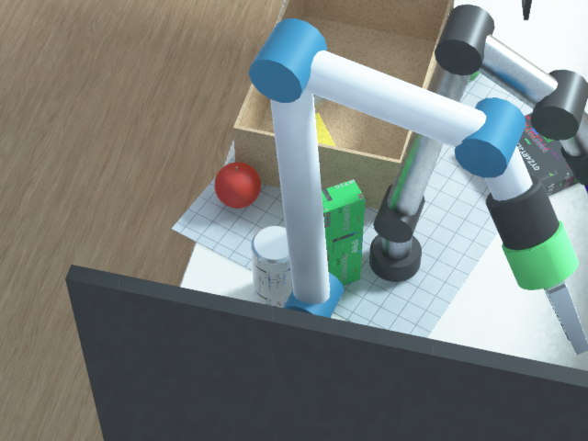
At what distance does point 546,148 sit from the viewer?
7.022 ft

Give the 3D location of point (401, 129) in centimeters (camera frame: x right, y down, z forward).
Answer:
(17.4, -14.7, 219.7)

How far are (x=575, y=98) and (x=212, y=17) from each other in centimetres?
209.5

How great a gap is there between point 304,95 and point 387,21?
2.739 ft

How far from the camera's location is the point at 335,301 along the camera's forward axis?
184.0cm

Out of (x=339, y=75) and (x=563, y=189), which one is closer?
(x=339, y=75)

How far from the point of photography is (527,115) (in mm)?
2183

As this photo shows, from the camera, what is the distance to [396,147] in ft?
7.13

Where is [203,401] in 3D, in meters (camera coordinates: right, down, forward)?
(-0.109, 0.219, 1.650)

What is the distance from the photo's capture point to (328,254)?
1.94 m

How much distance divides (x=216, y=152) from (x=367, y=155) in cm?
134.6

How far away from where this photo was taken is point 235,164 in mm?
2074

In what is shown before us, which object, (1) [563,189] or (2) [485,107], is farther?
(1) [563,189]

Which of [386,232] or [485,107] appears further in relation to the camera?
[386,232]

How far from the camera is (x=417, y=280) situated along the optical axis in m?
2.02

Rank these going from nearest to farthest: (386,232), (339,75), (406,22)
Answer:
1. (339,75)
2. (386,232)
3. (406,22)

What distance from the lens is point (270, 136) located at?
2037 millimetres

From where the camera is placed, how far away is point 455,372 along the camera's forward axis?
4.791 ft

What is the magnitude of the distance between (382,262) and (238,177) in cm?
25.5

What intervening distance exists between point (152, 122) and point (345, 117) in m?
1.25

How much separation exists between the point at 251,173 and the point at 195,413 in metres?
0.50

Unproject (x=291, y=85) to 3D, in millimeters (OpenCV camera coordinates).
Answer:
(-2, -145, 1473)

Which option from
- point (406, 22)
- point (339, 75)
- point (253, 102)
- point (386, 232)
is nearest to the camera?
point (339, 75)
